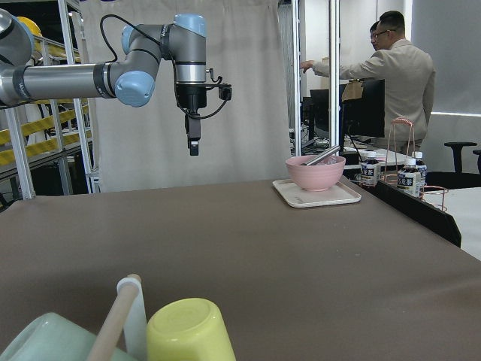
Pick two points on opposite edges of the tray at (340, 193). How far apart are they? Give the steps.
Physical size ≈ 25.6 cm
Opposite edges: (279, 192), (361, 197)
Size in pixels = √((361 - 279)² + (197 - 192)²) = 82 px
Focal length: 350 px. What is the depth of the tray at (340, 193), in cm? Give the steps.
Distance = focal length × physical size / size in pixels = 350 × 25.6 / 82 = 109.3 cm
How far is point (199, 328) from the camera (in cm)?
24.5
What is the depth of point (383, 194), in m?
1.014
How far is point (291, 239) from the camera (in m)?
0.786
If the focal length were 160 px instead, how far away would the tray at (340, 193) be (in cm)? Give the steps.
Distance = focal length × physical size / size in pixels = 160 × 25.6 / 82 = 50.0 cm
